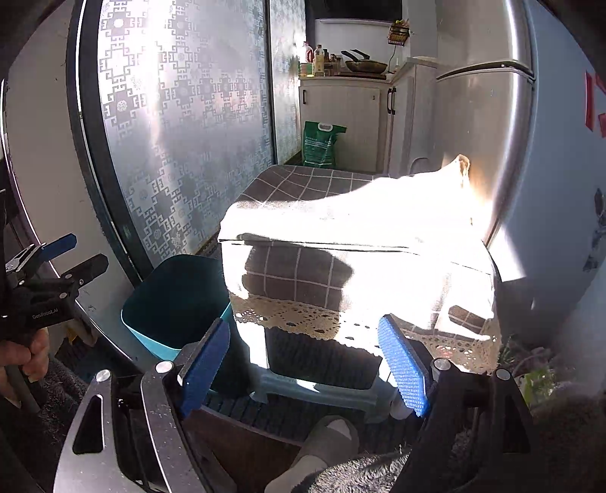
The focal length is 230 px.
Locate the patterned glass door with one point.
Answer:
(182, 125)

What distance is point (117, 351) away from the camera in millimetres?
401

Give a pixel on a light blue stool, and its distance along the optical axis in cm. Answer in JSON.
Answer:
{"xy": [322, 387], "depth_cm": 36.6}

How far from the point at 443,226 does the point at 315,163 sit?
1323mm

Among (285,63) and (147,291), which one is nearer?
(147,291)

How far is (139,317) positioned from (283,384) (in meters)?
0.33

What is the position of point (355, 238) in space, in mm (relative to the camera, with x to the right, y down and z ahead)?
(48, -16, 207)

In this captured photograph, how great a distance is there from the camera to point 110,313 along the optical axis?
14.29 inches

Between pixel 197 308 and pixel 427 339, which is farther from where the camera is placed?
pixel 197 308

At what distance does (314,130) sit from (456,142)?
4.104 feet

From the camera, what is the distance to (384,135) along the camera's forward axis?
4.259 ft

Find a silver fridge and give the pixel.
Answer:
(489,125)

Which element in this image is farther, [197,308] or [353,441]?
[197,308]

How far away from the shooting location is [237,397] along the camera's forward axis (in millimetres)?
480

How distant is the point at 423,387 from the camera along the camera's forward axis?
0.205 ft

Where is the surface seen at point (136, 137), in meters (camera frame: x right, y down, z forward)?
(-0.392, -0.279, 0.390)

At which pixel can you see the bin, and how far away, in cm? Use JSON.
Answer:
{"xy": [167, 319], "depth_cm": 48.0}

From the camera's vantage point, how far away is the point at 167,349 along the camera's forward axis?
29.7cm

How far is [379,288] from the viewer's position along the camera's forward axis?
208 millimetres

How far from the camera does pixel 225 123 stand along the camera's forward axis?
2.350 feet

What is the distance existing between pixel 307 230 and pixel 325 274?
0.04 metres

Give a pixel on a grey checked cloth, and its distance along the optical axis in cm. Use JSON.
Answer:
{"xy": [303, 182], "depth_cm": 34.2}
